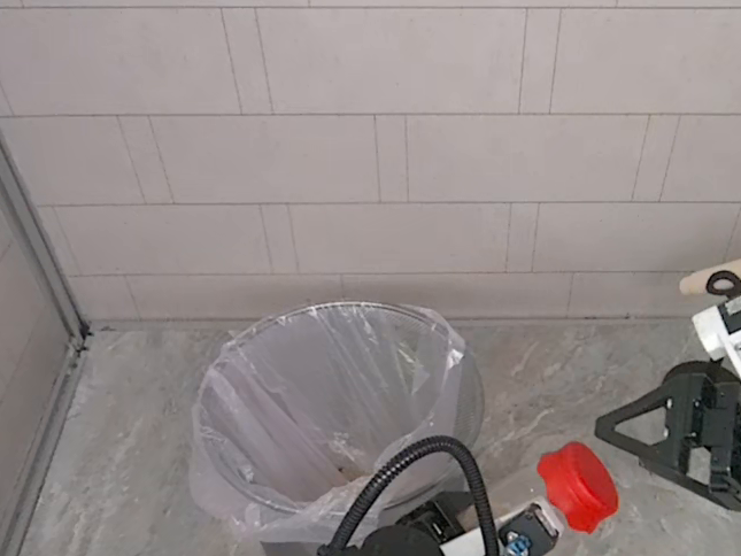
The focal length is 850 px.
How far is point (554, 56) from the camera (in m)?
0.961
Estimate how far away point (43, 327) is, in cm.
116.8
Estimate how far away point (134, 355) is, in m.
1.186
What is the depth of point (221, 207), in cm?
111.8
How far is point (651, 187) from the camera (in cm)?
110.2
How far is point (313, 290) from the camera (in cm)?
121.8
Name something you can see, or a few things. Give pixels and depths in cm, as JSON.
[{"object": "grey mesh waste bin", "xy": [296, 410], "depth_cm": 89.5}, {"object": "clear plastic bin liner", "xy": [294, 410], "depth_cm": 88.9}]
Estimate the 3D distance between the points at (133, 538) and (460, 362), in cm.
46.7
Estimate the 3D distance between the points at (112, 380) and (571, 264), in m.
0.658
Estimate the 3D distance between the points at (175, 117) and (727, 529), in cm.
82.9
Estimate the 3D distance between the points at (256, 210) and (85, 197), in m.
0.219
